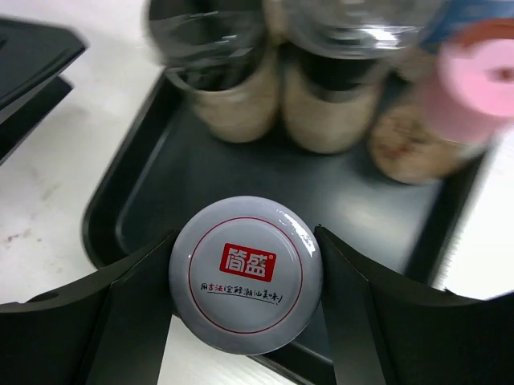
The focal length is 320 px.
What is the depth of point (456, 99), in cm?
13.2
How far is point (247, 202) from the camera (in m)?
0.119
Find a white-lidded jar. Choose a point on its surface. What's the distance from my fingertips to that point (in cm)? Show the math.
Where the fingertips would meet: at (247, 236), depth: about 14.9 cm
White-lidded jar: at (245, 277), depth: about 11.5 cm
Ahead = object depth - fingertip depth = 11.5 - 14.9 = -3.4 cm
Right of the fingertips: about 0.0 cm
Down from the fingertips: about 1.1 cm
Distance = sqrt(ahead^2 + right^2 + down^2) = sqrt((-3.4)^2 + 0.0^2 + 1.1^2) = 3.6 cm
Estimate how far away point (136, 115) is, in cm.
24.8
